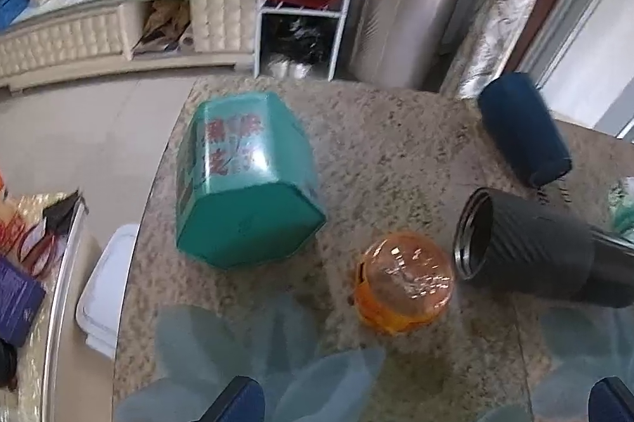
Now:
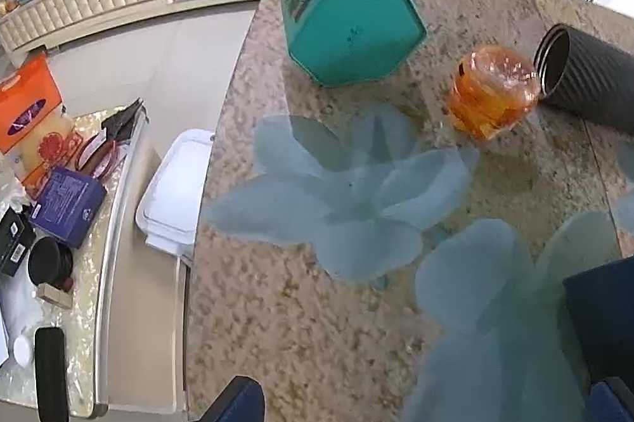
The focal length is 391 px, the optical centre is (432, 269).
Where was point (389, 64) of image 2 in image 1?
[292, 244]
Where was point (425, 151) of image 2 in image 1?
[326, 355]
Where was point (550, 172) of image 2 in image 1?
[464, 367]
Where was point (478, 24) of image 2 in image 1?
[402, 167]
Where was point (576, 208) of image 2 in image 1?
[490, 405]
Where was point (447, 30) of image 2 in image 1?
[364, 180]
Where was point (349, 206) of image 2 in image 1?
hidden
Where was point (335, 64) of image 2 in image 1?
[230, 253]
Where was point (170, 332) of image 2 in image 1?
out of view
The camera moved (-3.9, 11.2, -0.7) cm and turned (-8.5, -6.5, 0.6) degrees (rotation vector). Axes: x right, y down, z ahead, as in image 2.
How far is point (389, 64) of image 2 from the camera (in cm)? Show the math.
Same point in image 1: (292, 244)
Lens distortion: too large to triangulate
Estimated depth ≈ 29.1 cm
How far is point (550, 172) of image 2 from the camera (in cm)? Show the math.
Same point in image 1: (464, 367)
Lens distortion: too large to triangulate
Estimated depth ≈ 31.0 cm
